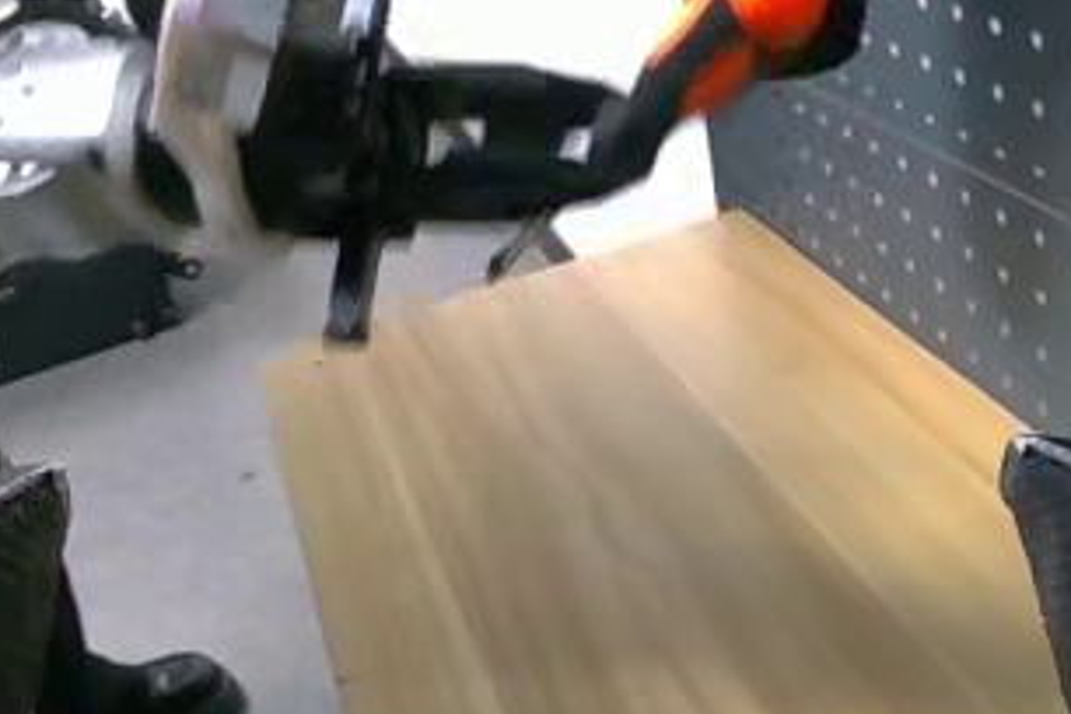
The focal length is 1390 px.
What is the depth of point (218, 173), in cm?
35.3
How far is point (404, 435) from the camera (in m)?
0.639
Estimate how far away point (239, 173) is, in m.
0.359
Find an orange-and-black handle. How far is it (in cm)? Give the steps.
Location: (757, 5)
Edge pixels: (684, 5), (753, 79)
Span in the image = √((753 - 684)² + (79 - 5)²) = 101 px
Real span ≈ 3.0 cm
Depth = focal length × real span / span in the image = 1390 × 3.0 / 101 = 41.3 cm
